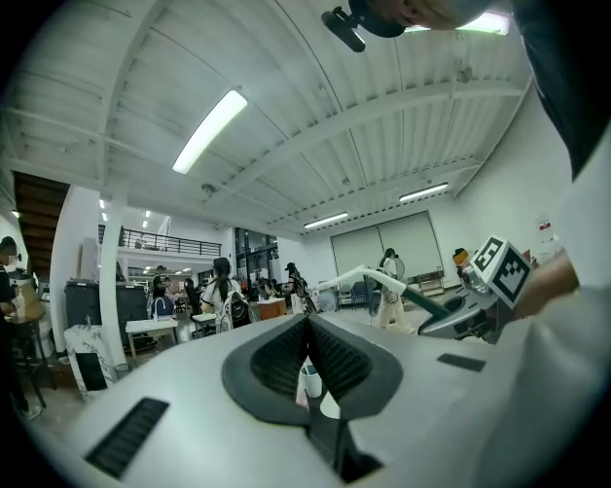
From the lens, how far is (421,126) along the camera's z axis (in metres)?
1.43

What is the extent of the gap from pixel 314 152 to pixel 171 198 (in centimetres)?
255.8

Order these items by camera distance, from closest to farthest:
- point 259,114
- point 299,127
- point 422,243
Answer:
point 259,114, point 299,127, point 422,243

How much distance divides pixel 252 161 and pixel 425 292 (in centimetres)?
529.2

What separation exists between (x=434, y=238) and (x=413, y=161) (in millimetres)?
2961

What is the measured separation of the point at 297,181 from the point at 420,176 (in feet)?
8.52

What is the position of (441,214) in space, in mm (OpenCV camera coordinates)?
(4361, -954, 3705)

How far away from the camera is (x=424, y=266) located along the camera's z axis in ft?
12.80

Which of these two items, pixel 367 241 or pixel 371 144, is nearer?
pixel 371 144

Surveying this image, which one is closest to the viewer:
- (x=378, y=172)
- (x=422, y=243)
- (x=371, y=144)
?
(x=371, y=144)

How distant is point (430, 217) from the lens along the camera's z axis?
386.0 centimetres

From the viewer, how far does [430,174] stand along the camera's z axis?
2.39 meters

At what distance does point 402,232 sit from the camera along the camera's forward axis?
169.41 inches

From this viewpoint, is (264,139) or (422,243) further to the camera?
(422,243)

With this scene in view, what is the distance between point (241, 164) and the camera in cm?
189.4

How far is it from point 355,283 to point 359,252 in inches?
40.12

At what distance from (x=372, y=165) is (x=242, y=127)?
2.12 m

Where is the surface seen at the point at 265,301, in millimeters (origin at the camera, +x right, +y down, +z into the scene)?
(-978, 1406, 3375)

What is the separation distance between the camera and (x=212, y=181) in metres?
2.08

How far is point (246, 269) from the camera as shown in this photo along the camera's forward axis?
5050mm

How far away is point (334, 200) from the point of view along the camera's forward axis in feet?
11.06

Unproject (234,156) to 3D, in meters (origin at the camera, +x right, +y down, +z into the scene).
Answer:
(-0.956, -1.196, 1.715)

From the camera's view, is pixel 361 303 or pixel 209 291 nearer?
pixel 209 291
